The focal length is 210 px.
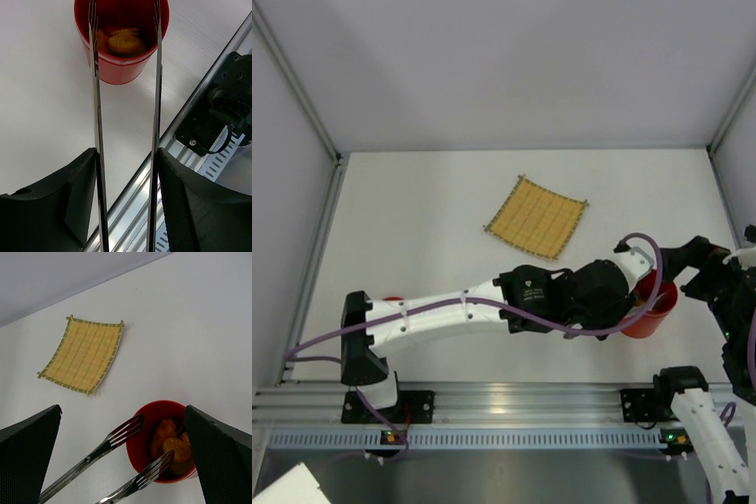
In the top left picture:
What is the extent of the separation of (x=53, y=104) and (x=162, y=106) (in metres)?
0.198

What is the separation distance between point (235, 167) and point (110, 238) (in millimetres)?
277

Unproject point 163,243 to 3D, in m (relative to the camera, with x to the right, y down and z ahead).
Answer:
(0.071, 0.224, 0.387)

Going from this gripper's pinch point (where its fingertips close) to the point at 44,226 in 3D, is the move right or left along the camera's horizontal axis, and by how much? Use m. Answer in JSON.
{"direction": "left", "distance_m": 0.024}

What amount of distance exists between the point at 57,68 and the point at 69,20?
88 millimetres

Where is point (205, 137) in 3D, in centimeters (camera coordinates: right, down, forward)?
(14.5, 2.1, 37.4)

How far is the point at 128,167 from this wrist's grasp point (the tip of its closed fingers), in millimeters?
238

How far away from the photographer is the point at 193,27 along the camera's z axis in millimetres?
383

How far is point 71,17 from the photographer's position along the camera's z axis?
1.189 feet

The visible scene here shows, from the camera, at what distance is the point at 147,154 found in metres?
0.382

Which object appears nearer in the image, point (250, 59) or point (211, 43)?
point (250, 59)

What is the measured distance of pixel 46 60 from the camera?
0.361 meters

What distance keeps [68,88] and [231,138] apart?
32.1 cm

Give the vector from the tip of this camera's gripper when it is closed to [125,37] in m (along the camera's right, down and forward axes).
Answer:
(0.000, -0.154, 0.163)

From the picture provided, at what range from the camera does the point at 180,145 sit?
385mm

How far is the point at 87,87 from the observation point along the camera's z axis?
369mm

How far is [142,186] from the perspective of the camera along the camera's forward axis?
38.1 cm

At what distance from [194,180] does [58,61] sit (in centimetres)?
34.2

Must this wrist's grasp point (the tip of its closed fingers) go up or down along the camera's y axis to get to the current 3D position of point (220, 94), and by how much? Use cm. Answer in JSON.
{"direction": "up", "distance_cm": 6.1}

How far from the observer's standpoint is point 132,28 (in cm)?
32.7

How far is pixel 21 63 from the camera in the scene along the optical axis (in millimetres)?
357

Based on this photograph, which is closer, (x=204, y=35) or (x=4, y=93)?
(x=4, y=93)

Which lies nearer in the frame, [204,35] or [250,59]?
[250,59]

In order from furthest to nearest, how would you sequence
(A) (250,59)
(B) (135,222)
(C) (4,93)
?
(B) (135,222) > (C) (4,93) > (A) (250,59)

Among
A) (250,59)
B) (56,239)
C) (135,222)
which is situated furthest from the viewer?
(135,222)

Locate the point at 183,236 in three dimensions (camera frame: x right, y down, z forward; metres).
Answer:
(0.023, 0.044, 0.081)
